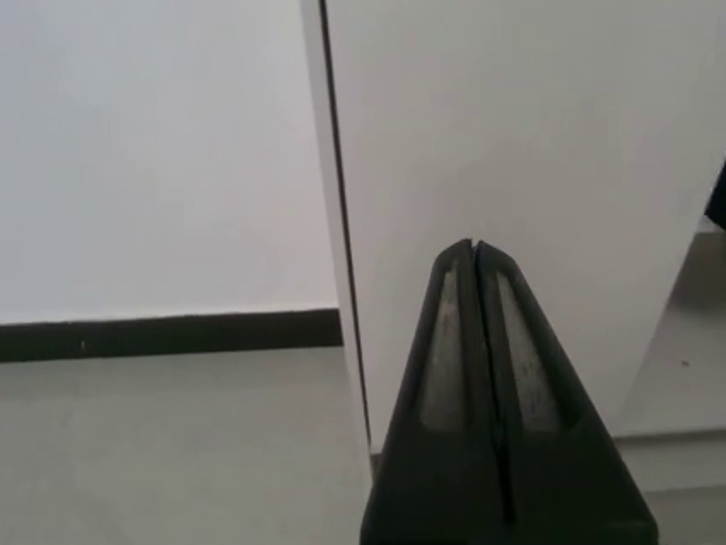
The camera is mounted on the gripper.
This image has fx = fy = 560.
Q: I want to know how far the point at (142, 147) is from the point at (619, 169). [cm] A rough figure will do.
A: 55 cm or so.
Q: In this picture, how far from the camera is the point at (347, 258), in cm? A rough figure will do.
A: About 41 cm.
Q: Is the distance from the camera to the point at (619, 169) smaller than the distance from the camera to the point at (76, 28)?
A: Yes
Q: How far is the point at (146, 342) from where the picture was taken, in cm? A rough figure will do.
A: It's 89 cm away.
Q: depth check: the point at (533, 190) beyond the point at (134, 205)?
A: No
